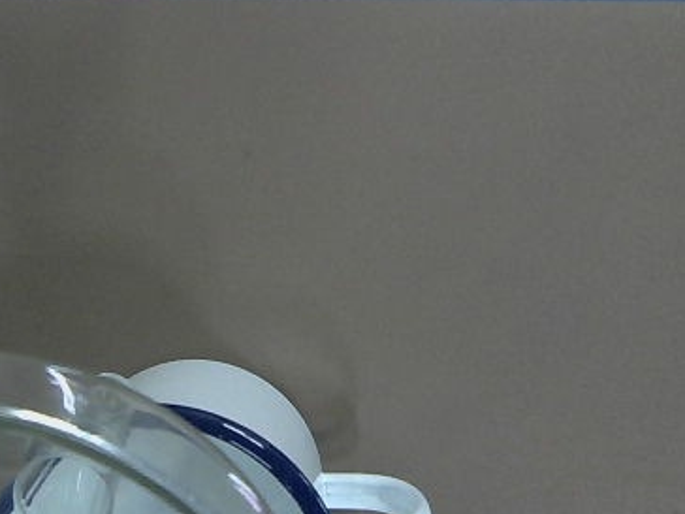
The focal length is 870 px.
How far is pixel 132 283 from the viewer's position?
0.352 m

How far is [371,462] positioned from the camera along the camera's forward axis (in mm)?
363

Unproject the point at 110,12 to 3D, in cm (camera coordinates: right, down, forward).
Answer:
(-9.4, -9.9, 34.1)

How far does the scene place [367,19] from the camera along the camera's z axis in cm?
34.5

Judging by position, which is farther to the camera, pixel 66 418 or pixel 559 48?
pixel 559 48

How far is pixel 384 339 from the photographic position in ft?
1.176

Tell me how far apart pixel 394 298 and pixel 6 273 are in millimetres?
159

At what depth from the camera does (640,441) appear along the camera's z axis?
36.6 centimetres

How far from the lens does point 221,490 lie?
19.5 cm

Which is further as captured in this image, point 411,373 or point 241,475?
point 411,373

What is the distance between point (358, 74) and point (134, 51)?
0.091 meters

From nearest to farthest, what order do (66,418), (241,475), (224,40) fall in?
(66,418)
(241,475)
(224,40)

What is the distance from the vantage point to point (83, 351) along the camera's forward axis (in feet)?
1.163

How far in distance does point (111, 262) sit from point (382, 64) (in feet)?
0.445

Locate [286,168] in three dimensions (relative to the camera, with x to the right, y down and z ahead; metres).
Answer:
(-0.022, -0.036, 0.350)

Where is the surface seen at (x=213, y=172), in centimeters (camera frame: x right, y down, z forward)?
(-5.2, -3.4, 34.9)

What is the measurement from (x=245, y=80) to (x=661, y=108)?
162mm

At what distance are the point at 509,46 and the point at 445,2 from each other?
30 millimetres

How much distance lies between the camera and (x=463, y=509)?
366 millimetres

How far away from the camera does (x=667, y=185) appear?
1.166 feet

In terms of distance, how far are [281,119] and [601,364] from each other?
0.159 meters

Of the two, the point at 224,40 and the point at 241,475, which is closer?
the point at 241,475

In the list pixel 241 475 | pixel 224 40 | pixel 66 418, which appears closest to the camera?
pixel 66 418
